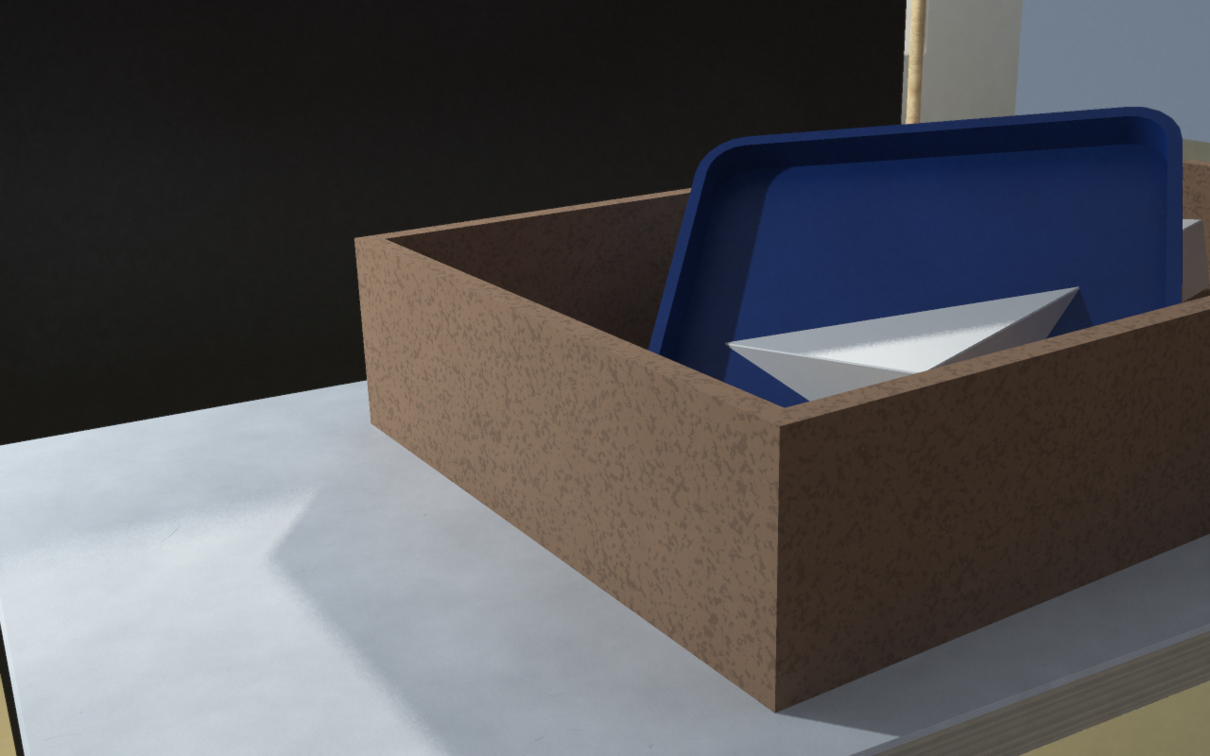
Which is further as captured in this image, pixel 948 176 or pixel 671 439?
pixel 948 176

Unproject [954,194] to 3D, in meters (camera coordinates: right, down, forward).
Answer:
(0.215, -0.113, 0.812)

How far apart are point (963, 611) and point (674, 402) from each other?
158 mm

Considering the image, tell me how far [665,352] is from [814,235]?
0.414ft

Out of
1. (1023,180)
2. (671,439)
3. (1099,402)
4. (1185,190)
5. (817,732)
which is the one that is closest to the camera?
(817,732)

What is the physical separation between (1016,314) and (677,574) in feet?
0.930

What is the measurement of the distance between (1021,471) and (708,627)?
149mm

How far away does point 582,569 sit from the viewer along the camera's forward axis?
24.77 inches

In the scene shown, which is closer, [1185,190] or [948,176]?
[948,176]

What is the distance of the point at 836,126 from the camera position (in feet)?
4.469

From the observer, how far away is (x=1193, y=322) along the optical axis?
1.970 ft

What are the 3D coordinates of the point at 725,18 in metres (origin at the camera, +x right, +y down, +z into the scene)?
(0.116, -0.346, 1.267)

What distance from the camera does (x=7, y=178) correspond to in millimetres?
1012

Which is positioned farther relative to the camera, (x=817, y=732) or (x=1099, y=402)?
(x=1099, y=402)

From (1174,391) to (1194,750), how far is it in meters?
1.133

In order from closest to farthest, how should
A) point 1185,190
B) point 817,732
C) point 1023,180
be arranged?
point 817,732 < point 1023,180 < point 1185,190

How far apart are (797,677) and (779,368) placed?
0.283 metres

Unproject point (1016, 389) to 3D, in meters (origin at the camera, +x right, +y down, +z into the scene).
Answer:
(0.170, 0.005, 0.544)

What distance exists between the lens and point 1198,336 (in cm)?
60.5

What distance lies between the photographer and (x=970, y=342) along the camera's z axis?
701 millimetres

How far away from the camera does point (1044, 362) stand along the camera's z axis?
1.803 ft

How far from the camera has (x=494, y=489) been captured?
0.696m

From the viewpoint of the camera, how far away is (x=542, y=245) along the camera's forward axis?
2.805 feet
